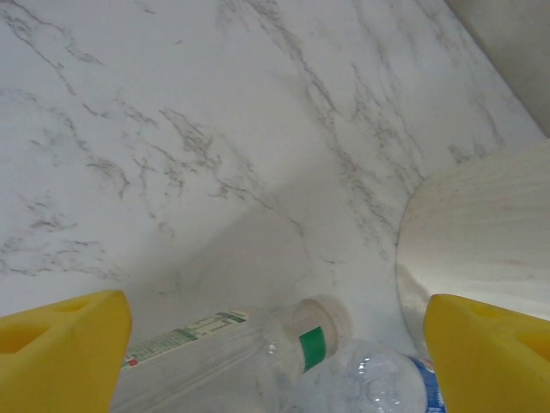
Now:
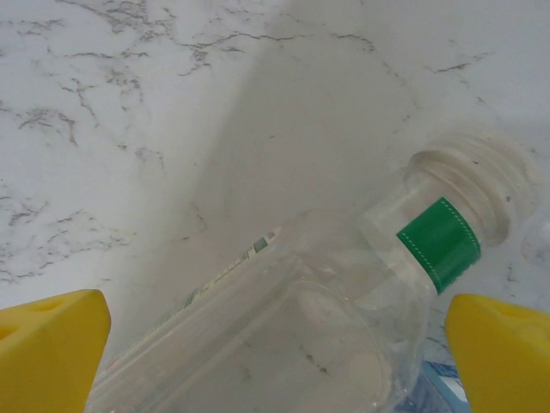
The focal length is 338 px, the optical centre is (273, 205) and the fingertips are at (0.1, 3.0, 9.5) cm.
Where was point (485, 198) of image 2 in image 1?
[333, 333]
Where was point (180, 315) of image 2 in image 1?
[190, 345]
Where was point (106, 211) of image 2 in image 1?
[117, 250]
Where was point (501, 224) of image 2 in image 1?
[334, 347]
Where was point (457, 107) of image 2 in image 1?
[325, 281]
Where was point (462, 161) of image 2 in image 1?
[329, 312]
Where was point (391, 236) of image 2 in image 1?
[296, 336]
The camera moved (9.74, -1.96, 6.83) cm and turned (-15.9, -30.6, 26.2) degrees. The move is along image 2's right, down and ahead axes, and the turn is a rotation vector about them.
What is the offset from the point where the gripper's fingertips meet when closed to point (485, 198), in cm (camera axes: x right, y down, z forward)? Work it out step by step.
Same point in image 1: (333, 333)
Lens distortion: small
With the camera's turn undone = (333, 333) rotated by (15.9, 30.6, -26.2) degrees = (595, 161)
Disparity in x = 595 − 485 = 110 px
Pixels from centre = 595 − 273 = 322 px
Depth = (focal length × move right − pixels from centre × move ahead) / disparity = (338 × 9.74 − 322 × 6.83) / 110 = (3292.12 − 2199.26) / 110 = 1092.86 / 110 = 9.9 cm
Right of the camera = (x − centre x) × depth / focal length = (485 − 273) × 9.9 / 338 = 6.2 cm
Down from the camera = (y − centre y) × depth / focal length = (198 − 205) × 9.9 / 338 = -0.2 cm
From the fingertips = (right, down, depth) − fingertips = (6.2, -0.2, 9.9) − (0.1, 3.0, 9.5) = (6.1, -3.2, 0.4) cm
Between the fingers? no
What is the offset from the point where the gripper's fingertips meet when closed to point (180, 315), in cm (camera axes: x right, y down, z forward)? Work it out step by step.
Same point in image 1: (190, 345)
Lens distortion: small
With the camera's turn undone = (190, 345) rotated by (15.9, 30.6, -26.2) degrees = (418, 230)
Disparity in x = 418 − 180 = 238 px
Pixels from centre = 418 − 273 = 145 px
Depth = (focal length × move right − pixels from centre × move ahead) / disparity = (338 × 9.74 − 145 × 6.83) / 238 = (3292.12 − 990.35) / 238 = 2301.77 / 238 = 9.7 cm
Right of the camera = (x − centre x) × depth / focal length = (180 − 273) × 9.7 / 338 = -2.7 cm
Down from the camera = (y − centre y) × depth / focal length = (315 − 205) × 9.7 / 338 = 3.2 cm
From the fingertips = (right, down, depth) − fingertips = (-2.7, 3.2, 9.7) − (0.1, 3.0, 9.5) = (-2.8, 0.2, 0.2) cm
Between the fingers? maybe
